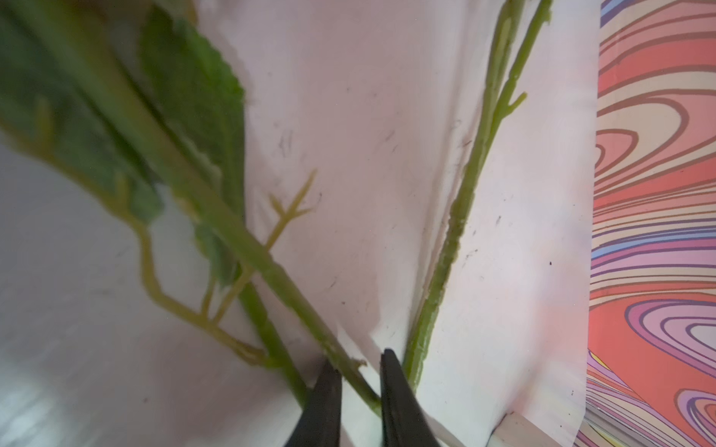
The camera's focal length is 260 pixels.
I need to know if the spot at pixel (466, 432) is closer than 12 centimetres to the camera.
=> no
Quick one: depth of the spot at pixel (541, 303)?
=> 23.4 centimetres
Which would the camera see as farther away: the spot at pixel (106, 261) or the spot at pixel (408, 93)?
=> the spot at pixel (408, 93)
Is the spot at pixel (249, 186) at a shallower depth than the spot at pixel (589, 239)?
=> yes
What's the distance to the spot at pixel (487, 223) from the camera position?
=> 14.4 centimetres
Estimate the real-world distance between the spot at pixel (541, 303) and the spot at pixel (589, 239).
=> 12.7 centimetres
